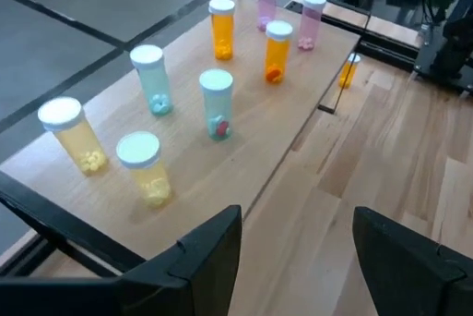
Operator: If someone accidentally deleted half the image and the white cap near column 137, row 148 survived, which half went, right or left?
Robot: right
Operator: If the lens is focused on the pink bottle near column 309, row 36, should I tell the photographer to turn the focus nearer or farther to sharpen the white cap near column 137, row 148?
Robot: nearer
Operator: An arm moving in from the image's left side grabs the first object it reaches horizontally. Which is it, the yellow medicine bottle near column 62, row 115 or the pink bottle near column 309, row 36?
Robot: the yellow medicine bottle
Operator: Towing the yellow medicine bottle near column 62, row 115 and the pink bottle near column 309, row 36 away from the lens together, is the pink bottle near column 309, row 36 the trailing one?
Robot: no
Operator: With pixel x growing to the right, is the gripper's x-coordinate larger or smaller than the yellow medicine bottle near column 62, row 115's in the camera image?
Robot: larger
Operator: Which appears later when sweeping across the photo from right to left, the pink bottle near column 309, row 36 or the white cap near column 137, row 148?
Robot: the white cap
